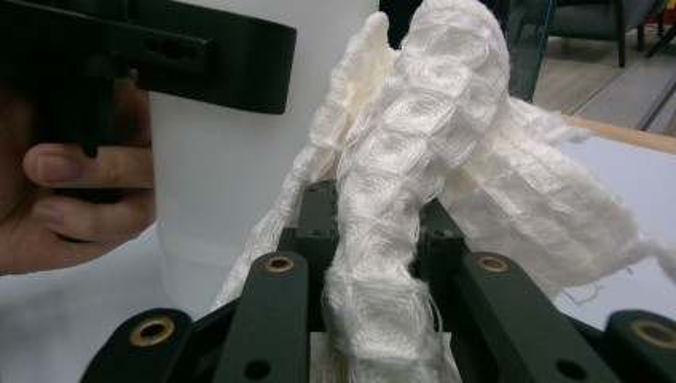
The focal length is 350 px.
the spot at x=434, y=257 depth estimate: 7.7cm.
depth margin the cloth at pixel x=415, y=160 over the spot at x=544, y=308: 2.4cm.
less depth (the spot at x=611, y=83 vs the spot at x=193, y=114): The spot at x=193, y=114.
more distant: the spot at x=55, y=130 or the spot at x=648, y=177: The spot at x=648, y=177.
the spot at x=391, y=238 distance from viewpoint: 7.9cm.
